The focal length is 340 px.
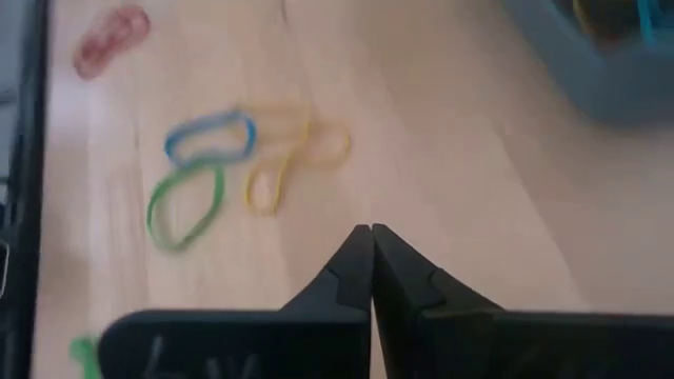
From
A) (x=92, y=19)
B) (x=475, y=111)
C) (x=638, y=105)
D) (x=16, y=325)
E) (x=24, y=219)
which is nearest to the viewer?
(x=638, y=105)

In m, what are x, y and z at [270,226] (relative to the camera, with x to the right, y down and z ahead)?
(-0.041, 0.022, 0.211)

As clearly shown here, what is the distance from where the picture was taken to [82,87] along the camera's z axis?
0.978 feet

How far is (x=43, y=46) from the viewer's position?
1.087 ft

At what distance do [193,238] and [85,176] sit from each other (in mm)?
117

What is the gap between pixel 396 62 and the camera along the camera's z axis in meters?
0.229

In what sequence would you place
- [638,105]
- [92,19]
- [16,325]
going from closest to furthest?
[638,105] → [16,325] → [92,19]

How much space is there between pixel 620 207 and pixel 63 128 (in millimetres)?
395

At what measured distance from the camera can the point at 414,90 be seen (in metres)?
0.219

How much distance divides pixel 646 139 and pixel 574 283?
0.283ft

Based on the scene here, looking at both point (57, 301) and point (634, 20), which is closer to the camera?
point (634, 20)

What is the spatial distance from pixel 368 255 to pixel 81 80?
34.1 cm

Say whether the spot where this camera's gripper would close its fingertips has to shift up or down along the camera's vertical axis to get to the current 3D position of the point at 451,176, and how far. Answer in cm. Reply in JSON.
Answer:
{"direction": "up", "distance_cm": 2.6}

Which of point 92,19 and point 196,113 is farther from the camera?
point 92,19

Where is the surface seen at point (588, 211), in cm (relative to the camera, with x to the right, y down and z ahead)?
(12.8, 1.1, 17.2)

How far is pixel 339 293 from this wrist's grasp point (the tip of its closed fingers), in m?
0.047

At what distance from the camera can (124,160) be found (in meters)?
0.258

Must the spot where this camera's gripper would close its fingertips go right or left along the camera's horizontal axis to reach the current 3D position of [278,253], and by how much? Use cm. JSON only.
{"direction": "left", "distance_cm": 4.5}

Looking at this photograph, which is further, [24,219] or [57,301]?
[24,219]

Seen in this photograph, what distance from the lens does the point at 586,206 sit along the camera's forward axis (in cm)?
17.3

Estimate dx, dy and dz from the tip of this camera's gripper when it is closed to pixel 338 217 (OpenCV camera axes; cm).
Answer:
(-0.9, -0.3, 9.3)

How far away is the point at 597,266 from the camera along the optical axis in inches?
6.43

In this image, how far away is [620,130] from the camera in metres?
0.180

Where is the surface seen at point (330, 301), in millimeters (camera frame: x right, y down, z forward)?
(-1, 20, 61)

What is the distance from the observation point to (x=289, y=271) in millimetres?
199

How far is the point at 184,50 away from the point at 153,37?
0.137ft

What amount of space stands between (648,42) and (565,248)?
9.5 centimetres
